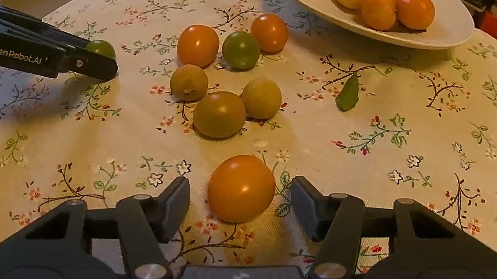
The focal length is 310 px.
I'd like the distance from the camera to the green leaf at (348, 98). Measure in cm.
20.9 cm

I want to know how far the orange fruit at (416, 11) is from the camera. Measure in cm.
22.9 cm

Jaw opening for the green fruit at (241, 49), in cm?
3.0 cm

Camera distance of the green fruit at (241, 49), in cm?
22.3 cm

